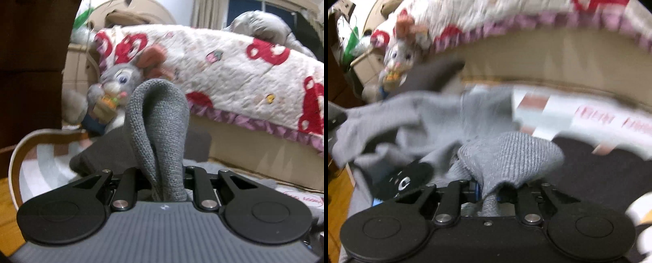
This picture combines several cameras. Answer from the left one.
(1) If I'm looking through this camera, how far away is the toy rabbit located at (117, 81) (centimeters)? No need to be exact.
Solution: 57 centimeters.
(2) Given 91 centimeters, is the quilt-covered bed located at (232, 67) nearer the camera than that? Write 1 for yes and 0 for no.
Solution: 1
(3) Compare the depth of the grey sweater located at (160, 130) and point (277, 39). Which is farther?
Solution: Point (277, 39).
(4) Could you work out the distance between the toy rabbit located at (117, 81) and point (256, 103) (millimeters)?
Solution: 550 millimeters.
